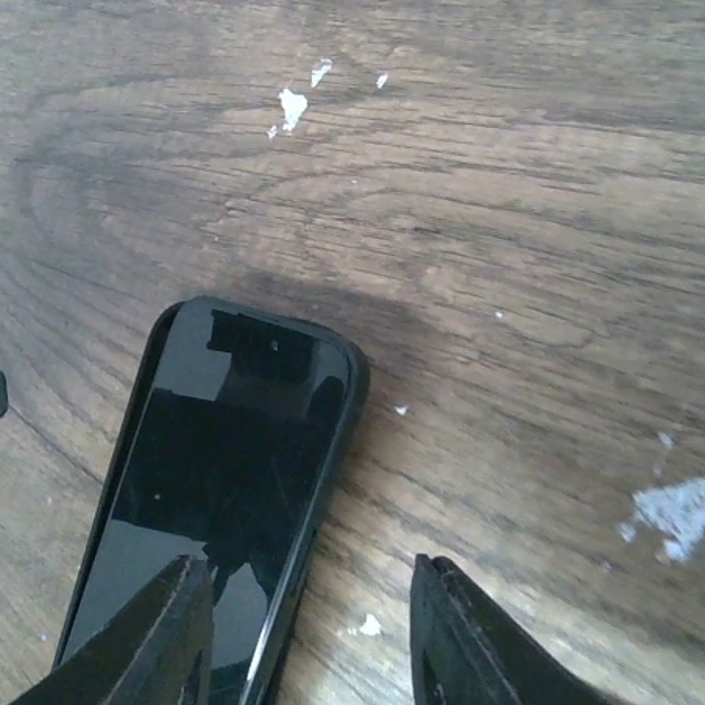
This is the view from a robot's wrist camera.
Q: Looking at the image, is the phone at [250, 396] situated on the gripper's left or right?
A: Easy: left.
